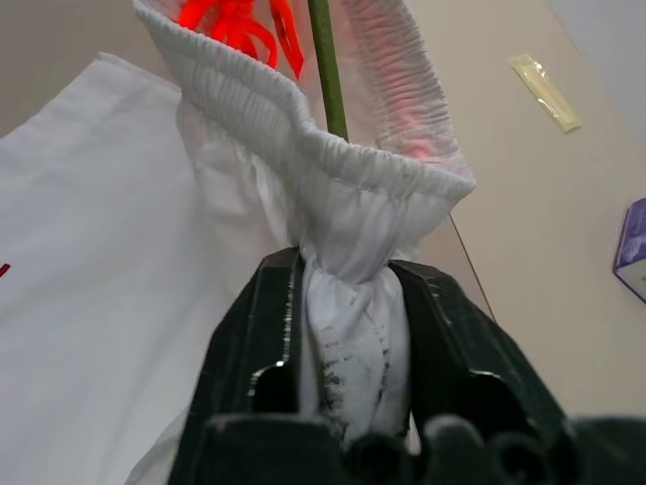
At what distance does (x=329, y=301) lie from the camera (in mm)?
70

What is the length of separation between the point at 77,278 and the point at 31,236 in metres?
0.03

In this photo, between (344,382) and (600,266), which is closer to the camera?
(344,382)

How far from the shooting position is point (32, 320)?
0.20 m

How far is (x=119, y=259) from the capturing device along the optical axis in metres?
0.23

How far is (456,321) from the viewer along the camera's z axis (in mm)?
63

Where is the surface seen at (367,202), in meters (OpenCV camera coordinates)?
(0.009, -0.007, 0.070)

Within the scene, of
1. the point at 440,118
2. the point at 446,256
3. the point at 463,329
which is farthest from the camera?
the point at 446,256

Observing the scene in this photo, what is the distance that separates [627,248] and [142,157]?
45.1cm

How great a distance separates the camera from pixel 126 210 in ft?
0.81

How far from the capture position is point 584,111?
1.801ft

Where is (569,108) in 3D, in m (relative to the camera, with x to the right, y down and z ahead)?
(0.338, -0.178, 0.527)

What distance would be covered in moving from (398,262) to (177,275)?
190mm

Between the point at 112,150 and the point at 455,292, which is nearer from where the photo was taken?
the point at 455,292

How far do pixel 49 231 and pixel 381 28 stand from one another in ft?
0.68

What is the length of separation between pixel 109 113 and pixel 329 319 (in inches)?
10.52

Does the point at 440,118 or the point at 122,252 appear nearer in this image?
the point at 440,118

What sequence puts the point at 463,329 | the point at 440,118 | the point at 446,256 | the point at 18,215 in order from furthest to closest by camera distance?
1. the point at 446,256
2. the point at 18,215
3. the point at 440,118
4. the point at 463,329

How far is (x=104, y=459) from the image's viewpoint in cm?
18.4

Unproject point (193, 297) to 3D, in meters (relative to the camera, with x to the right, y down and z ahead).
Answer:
(-0.074, 0.033, 0.238)

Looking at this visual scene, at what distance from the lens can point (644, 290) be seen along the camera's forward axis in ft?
1.25

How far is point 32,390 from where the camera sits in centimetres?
18.7

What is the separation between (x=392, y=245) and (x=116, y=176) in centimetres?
23.2
